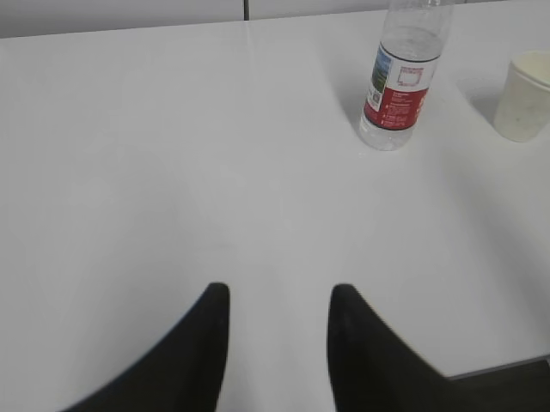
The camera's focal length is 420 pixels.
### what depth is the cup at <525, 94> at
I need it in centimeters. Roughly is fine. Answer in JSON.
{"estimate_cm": 46}

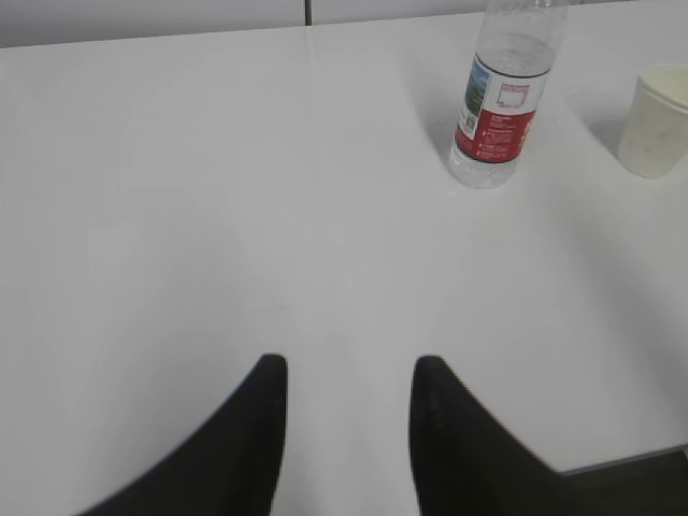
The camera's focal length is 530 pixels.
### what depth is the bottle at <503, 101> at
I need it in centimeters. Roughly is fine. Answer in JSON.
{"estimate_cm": 42}

